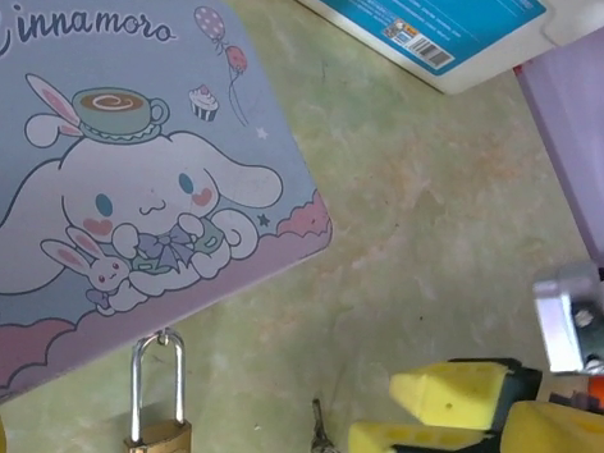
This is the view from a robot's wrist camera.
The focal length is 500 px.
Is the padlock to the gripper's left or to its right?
left
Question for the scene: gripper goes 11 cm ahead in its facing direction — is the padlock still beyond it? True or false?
false
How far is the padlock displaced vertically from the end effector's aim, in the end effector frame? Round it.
11 cm down
